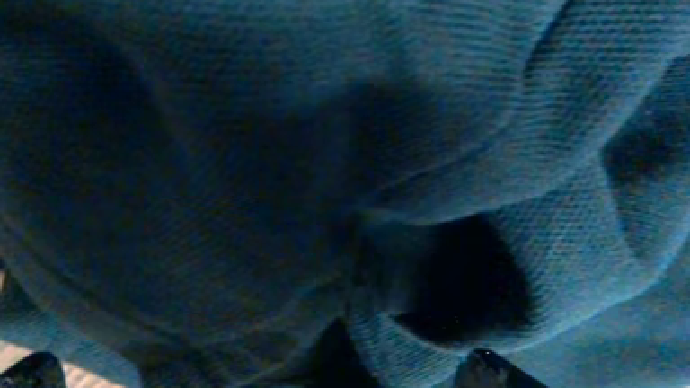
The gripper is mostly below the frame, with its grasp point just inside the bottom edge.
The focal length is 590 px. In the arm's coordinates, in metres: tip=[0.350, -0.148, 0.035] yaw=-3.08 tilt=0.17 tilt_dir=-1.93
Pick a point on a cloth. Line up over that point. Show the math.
Cloth: pixel (389, 103)
Where the gripper would land: (257, 381)
Error right in the picture ≈ 0.014 m
Error up in the picture ≈ 0.048 m
Picture right, in the arm's axes = (cos(yaw), sin(yaw)) = (cos(-3.08), sin(-3.08)) = (-0.998, -0.062)
Picture up, in the arm's axes = (-sin(yaw), cos(yaw)) = (0.062, -0.998)
Move = error right * picture right + error up * picture up = 0.014 * (-0.998, -0.062) + 0.048 * (0.062, -0.998) = (-0.011, -0.049) m
Goal = tip + move = (0.350, -0.148) + (-0.011, -0.049) = (0.339, -0.197) m
Length of the move = sqrt((-0.011)^2 + (-0.049)^2) = 0.050 m
Lined up before the move (within 0.02 m)? 0.050 >= 0.02, so no
